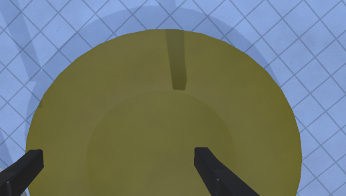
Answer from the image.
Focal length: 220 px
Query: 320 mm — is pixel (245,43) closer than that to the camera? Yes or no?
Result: Yes
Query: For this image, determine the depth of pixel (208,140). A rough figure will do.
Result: About 199 mm
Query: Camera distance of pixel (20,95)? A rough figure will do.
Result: About 167 mm
